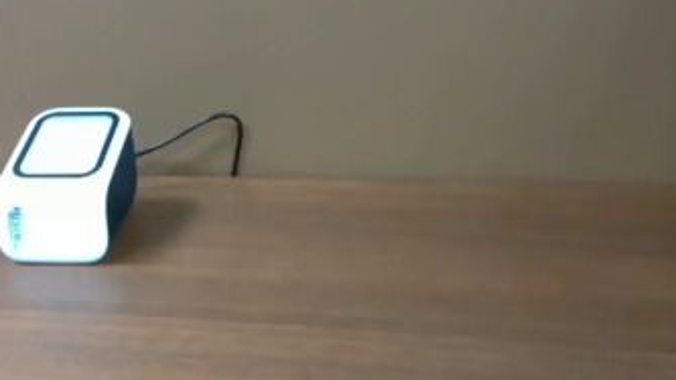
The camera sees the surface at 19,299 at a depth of 45.0 centimeters.
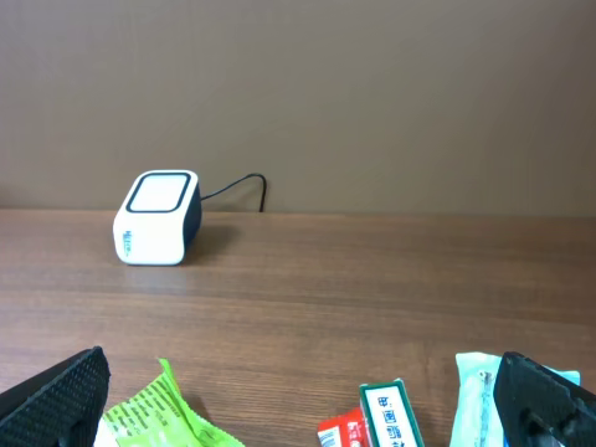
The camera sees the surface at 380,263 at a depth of 49.2 centimeters.
